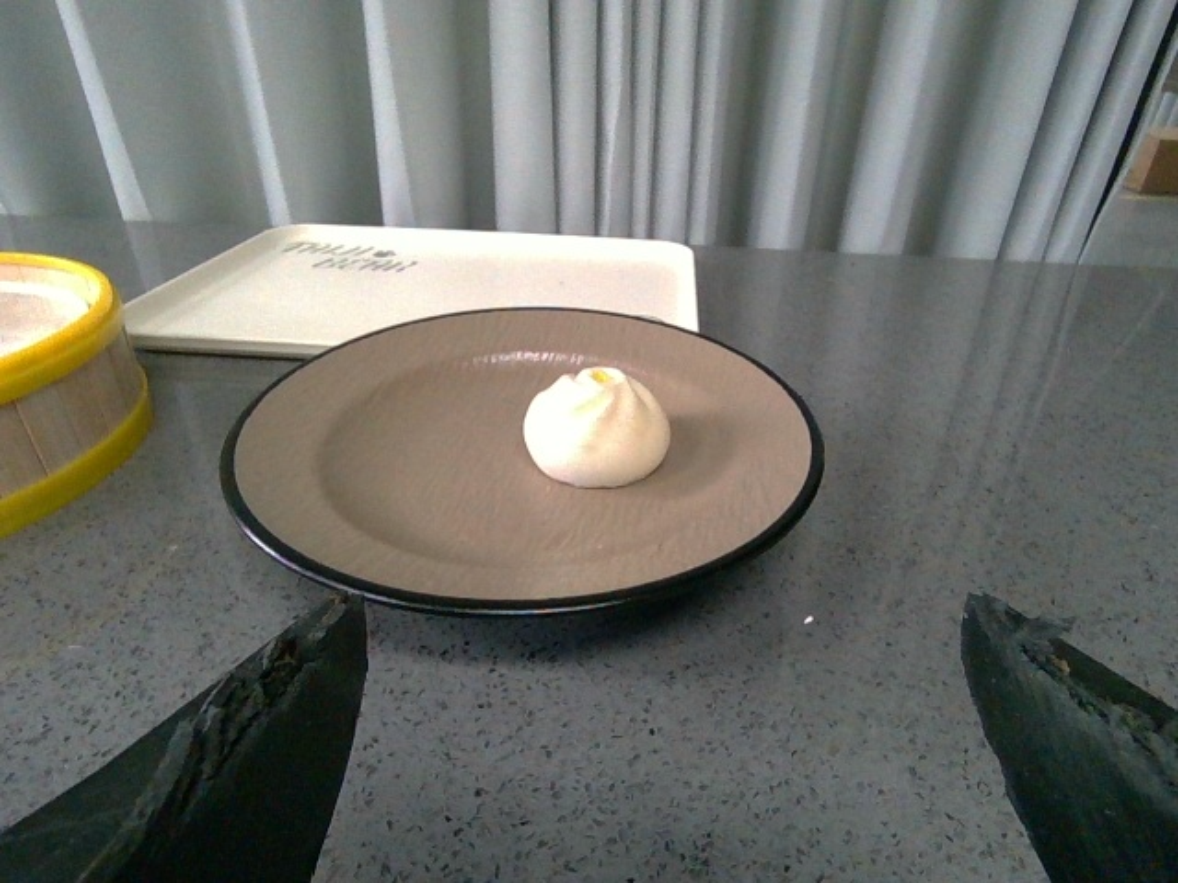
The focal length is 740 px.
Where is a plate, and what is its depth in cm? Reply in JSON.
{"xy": [378, 470], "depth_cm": 29.3}
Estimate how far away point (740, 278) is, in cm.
61.8
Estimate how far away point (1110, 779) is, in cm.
7.4
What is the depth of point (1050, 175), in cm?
63.1
